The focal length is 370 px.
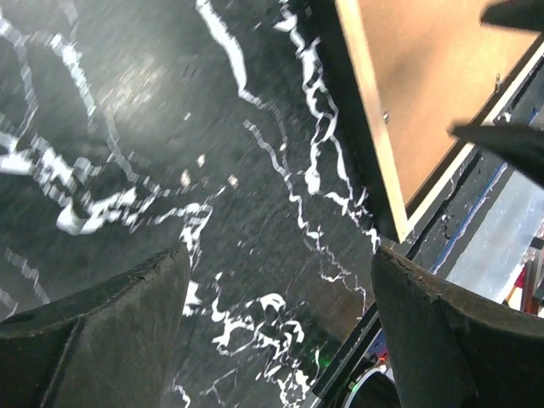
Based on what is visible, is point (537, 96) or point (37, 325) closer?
point (37, 325)

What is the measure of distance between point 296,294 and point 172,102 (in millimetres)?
168

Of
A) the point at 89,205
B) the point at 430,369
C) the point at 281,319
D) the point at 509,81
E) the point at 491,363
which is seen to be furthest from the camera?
the point at 509,81

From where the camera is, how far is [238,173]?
0.20m

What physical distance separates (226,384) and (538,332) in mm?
232

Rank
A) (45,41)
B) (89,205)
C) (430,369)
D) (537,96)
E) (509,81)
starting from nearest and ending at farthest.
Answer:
(430,369) < (45,41) < (89,205) < (509,81) < (537,96)

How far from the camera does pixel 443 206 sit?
405mm

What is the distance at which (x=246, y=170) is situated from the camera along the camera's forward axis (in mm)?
201

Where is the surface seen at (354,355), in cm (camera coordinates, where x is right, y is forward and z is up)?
(8.8, 38.9, -16.3)

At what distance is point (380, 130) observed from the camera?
236 millimetres

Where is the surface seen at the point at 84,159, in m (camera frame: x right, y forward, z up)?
(-0.073, 0.145, 0.017)

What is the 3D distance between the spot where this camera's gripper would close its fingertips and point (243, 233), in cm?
6.8

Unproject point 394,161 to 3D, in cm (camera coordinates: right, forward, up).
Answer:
(9.5, 28.0, 3.3)

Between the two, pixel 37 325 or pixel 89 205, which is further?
pixel 89 205

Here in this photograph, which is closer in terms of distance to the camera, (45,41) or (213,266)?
(45,41)

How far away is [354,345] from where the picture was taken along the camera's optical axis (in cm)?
37.8

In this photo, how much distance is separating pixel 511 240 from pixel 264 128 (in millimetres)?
687

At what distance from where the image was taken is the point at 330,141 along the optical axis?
0.24m

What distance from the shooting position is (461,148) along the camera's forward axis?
1.110 ft

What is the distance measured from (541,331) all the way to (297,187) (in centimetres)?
17.7

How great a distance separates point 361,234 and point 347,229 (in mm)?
23

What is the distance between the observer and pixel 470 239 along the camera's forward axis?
19.81 inches

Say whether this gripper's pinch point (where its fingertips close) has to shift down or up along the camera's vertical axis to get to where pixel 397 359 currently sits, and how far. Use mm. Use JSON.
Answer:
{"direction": "down", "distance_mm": 30}

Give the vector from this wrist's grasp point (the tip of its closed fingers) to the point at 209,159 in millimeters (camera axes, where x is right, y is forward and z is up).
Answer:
(-34, 33, 41)

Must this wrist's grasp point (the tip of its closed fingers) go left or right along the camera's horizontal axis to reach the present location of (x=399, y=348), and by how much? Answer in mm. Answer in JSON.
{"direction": "right", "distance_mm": 37}

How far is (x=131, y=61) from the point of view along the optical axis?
5.67 inches
